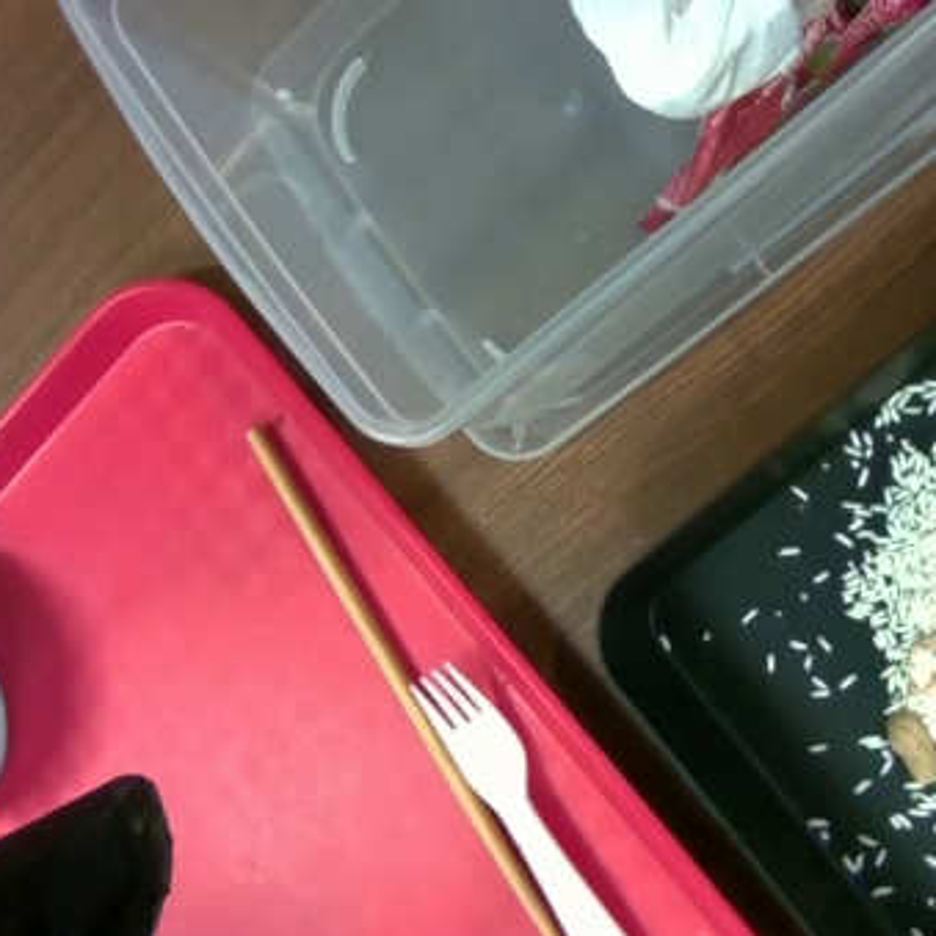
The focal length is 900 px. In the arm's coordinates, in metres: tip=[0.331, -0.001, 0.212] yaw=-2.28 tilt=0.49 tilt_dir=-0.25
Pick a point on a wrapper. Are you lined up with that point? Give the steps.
Wrapper: at (730, 56)
Where the gripper would land: (744, 599)
Gap right in the picture ≈ -0.003 m
Gap up in the picture ≈ 0.174 m
Picture right, in the arm's axes = (cos(yaw), sin(yaw)) = (cos(-2.28), sin(-2.28)) = (-0.651, -0.759)
Picture up, in the arm's axes = (-sin(yaw), cos(yaw)) = (0.759, -0.651)
Move = gap right × picture right + gap up × picture up = -0.003 × (-0.651, -0.759) + 0.174 × (0.759, -0.651) = (0.134, -0.111) m
Target = tip + move = (0.331, -0.001) + (0.134, -0.111) = (0.465, -0.112) m
Distance to move = √(0.134² + (-0.111)²) = 0.174 m
Lined up (within 0.02 m)? 0.174 ≥ 0.02, so no
